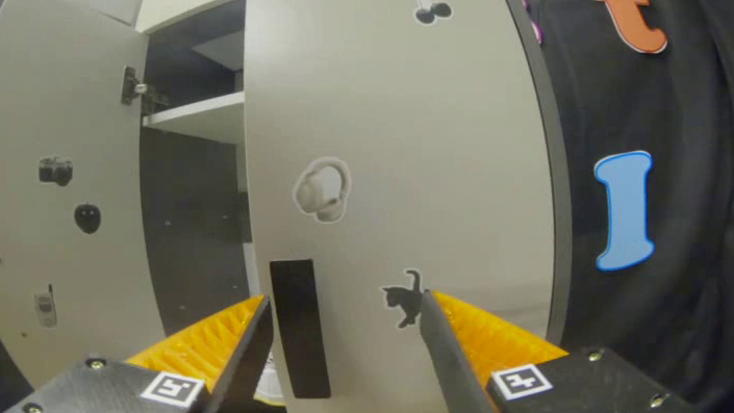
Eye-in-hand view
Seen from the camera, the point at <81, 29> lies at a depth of 8.6 in.
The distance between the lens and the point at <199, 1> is 11.8 in.
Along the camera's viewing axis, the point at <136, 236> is 13.3 in out.
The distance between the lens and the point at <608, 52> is 21.1 in.
